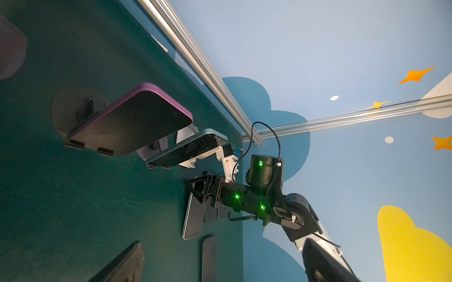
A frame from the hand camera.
[request] If a depth map placed the silver-edged phone seen at (188, 148) at the distance where the purple-edged phone seen at (132, 122) really is, would the mapped distance for the silver-edged phone seen at (188, 148) be too high or too low?
[reply] too low
[request] If someone looks at a mirrored copy of this photo, which side, right or left, should they search for the purple-edged phone seen at (132, 122)?
[reply] right
[request] Which way should the purple-edged phone seen at (132, 122) slide to reach the farther side edge of the photo, left or right?
[reply] right
